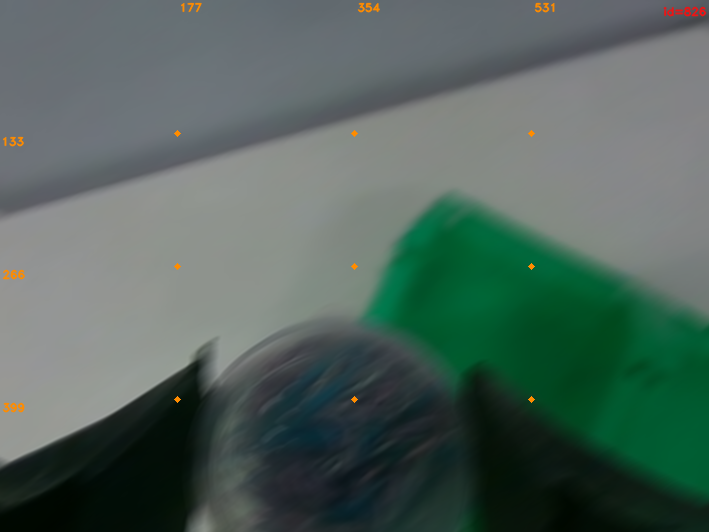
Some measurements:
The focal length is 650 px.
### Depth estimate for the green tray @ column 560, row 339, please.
About 14.0 in.

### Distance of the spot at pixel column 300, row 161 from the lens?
It's 15.6 in away.

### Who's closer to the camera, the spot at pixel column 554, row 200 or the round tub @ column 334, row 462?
It looks like the round tub @ column 334, row 462 is nearer.

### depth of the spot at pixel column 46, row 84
Close to 12.1 in.

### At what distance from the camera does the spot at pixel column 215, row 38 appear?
Somewhere near 12.3 in.

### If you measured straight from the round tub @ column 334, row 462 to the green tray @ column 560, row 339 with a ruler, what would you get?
I get 10.2 in.

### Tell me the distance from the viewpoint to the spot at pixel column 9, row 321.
About 14.2 in from the camera.

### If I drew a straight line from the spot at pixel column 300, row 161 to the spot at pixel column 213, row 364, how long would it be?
About 5.2 in.

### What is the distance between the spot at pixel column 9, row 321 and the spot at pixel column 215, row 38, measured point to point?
It's about 7.7 in.

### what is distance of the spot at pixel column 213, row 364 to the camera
Somewhere near 14.0 in.

